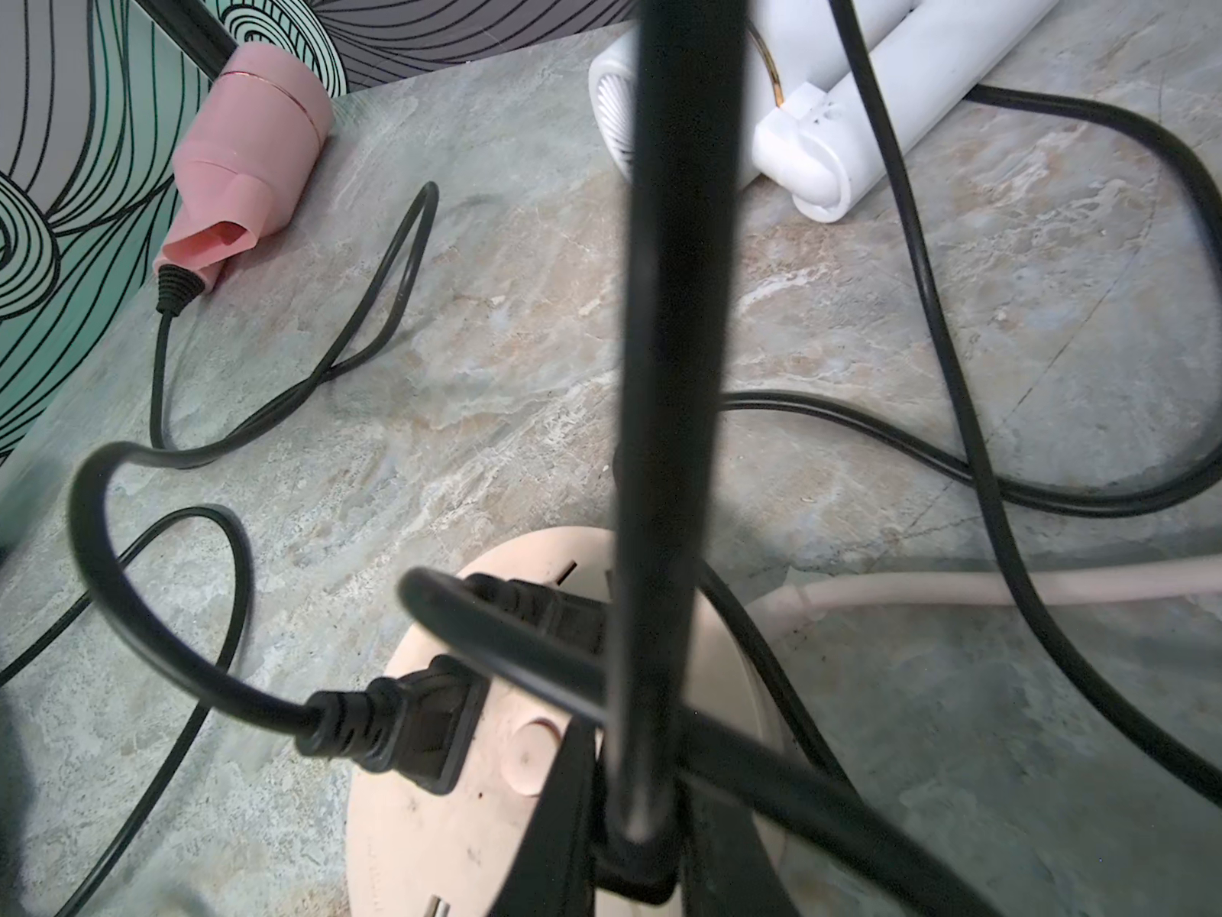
In real life, the pink blow dryer is about 163 mm long.
The picture puts the pink blow dryer at a depth of 328 mm.
